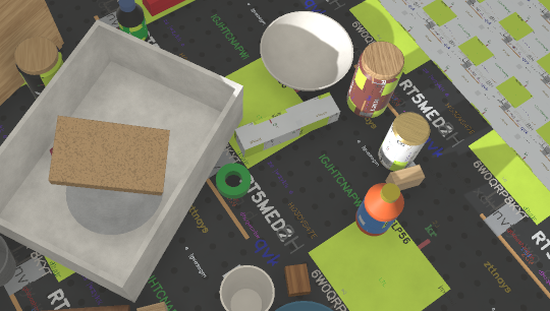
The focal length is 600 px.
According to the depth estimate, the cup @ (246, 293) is 1026 millimeters from the camera.
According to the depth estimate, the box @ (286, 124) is 1128 millimeters from the camera.
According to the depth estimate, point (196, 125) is 1154 millimeters from the camera.
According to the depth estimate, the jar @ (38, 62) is 1051 millimeters from the camera.
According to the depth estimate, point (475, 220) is 1110 millimeters from the camera.
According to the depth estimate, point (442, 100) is 1214 millimeters from the camera.
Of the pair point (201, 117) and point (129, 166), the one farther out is point (201, 117).
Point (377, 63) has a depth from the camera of 1057 millimeters.
